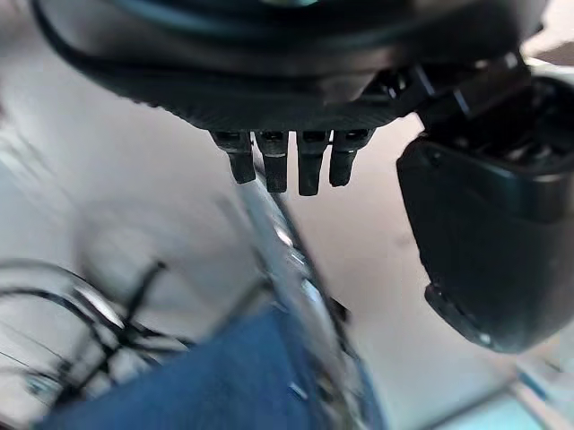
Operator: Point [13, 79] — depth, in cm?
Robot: The camera is 47.6 cm from point [13, 79].
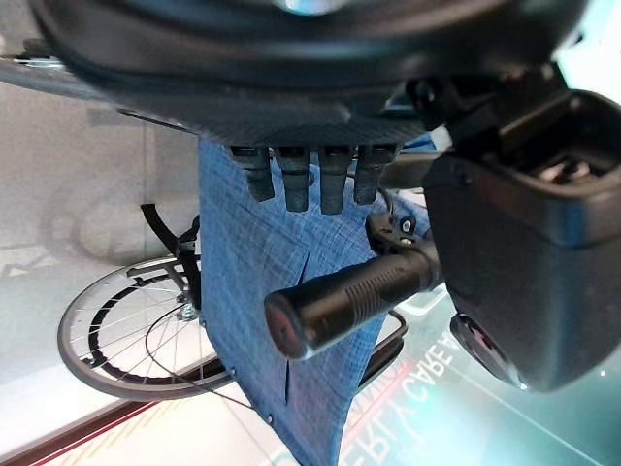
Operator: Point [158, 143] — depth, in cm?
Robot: The camera is 73.1 cm from point [158, 143].
